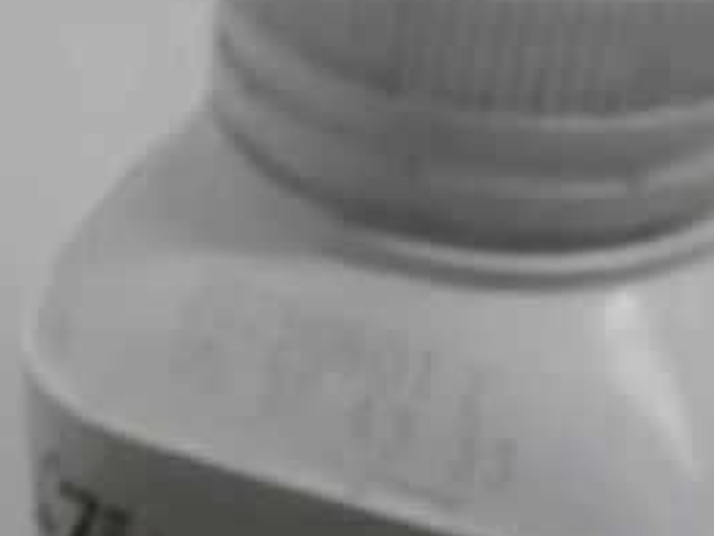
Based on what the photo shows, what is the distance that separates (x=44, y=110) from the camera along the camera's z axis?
27.0cm

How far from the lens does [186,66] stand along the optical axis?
0.292 meters

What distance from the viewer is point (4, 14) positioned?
29.5cm

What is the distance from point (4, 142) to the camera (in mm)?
258
